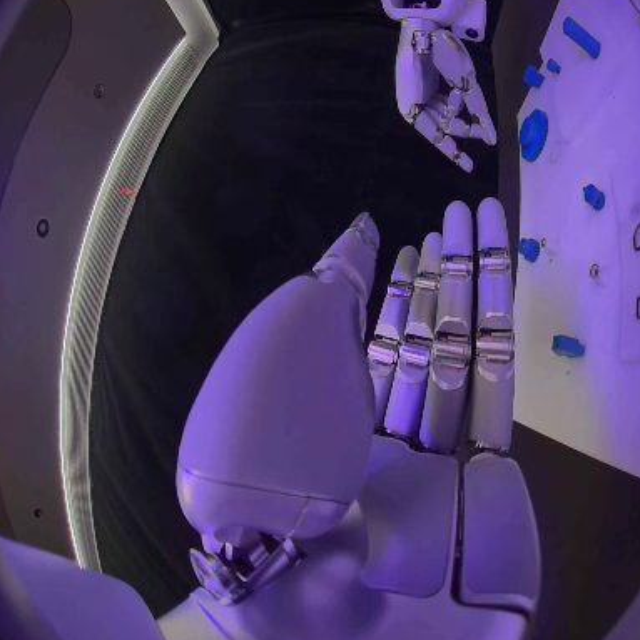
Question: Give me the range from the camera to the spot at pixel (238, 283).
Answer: That's 71.7 centimeters.

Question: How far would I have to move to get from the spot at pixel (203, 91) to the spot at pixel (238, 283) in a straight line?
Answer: That's roughly 137.3 centimeters.

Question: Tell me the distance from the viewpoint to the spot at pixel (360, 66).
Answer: I'd estimate 71.1 centimeters.

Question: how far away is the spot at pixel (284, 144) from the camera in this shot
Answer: It's about 75.6 centimeters away.

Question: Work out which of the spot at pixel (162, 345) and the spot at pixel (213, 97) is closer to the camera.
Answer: The spot at pixel (162, 345) is nearer.

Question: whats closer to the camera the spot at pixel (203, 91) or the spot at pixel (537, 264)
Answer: Pretty sure it's the spot at pixel (537, 264).

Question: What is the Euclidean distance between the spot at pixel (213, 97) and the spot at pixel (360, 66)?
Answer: Around 95.1 centimeters.

